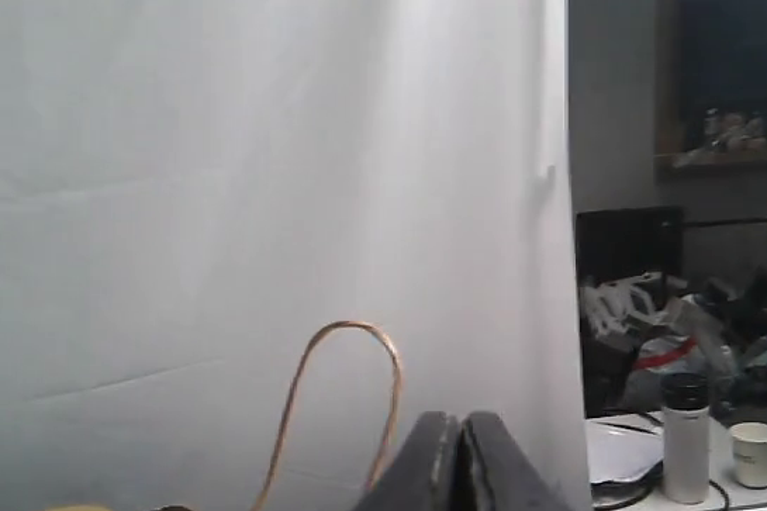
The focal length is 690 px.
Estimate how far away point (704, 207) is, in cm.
327.6
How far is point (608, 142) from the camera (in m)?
3.230
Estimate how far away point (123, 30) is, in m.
0.808
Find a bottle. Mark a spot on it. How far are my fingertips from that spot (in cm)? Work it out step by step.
Where the fingertips would meet: pixel (457, 498), depth ≈ 12.0 cm
Bottle: pixel (686, 392), depth ≈ 101.0 cm
Ahead = object depth − fingertip depth = 101.0 − 12.0 = 89.0 cm
Right of the fingertips ≈ 34.3 cm
Down from the fingertips ≈ 9.5 cm
Total distance = √(ahead² + right² + down²) = √(89.0² + 34.3² + 9.5²) = 95.9 cm
